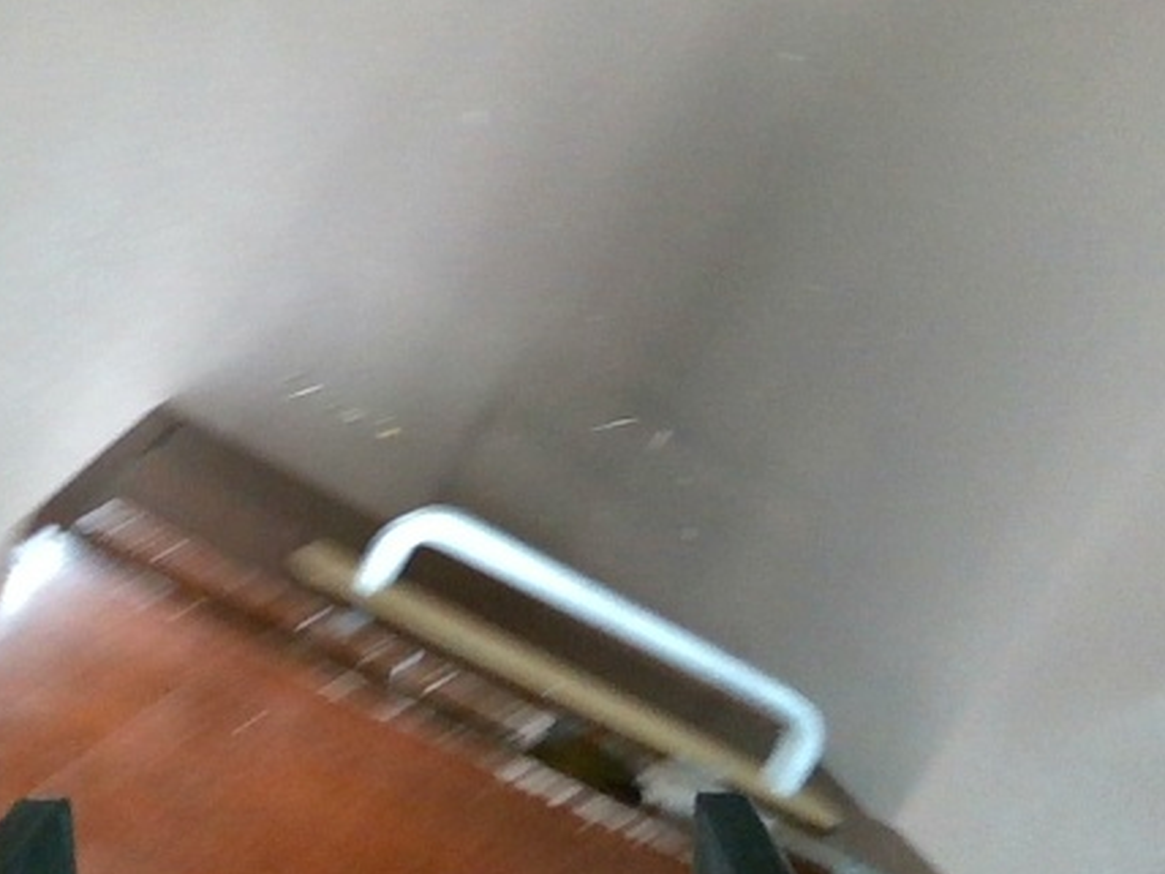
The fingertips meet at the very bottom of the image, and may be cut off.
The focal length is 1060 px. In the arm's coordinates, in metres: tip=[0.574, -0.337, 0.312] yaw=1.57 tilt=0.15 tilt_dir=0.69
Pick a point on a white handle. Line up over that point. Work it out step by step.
White handle: at (455, 535)
Going straight down, the gripper lands at: (358, 436)
Gap right in the picture ≈ 0.028 m
Gap up in the picture ≈ -0.003 m
Picture right, in the arm's axes = (cos(yaw), sin(yaw)) = (cos(1.57), sin(1.57)) = (0.001, 1.000)
Picture up, in the arm's axes = (-sin(yaw), cos(yaw)) = (-1.000, 0.001)
Move = gap right * picture right + gap up * picture up = 0.028 * (0.001, 1.000) + (-0.003) * (-1.000, 0.001) = (0.003, 0.028) m
Target = tip + move = (0.574, -0.337) + (0.003, 0.028) = (0.577, -0.309) m
Distance to move = sqrt(0.003^2 + 0.028^2) = 0.028 m
Lined up already (within 0.02 m)? 0.028 >= 0.02, so no
